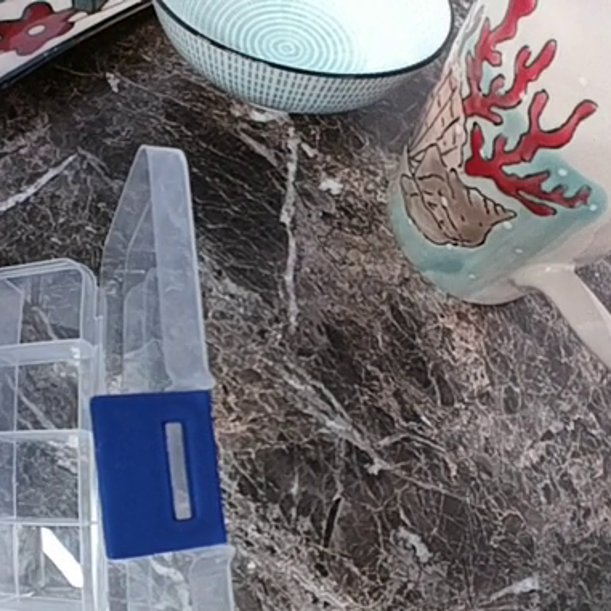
Report the depth value at the organiser box at column 0, row 546.
=> ~6.3 in
Find the depth of the blue latch at column 157, row 473.
=> ~3.2 in
If I'm looking through this camera, how far away is the pale green bowl at column 305, row 48?
=> ~7.9 in
How wide does the blue latch at column 157, row 473 measure?
=> ~0.7 in
Estimate the true distance between the mug at column 562, row 145 and the blue latch at column 157, row 473.
=> ~4.5 in
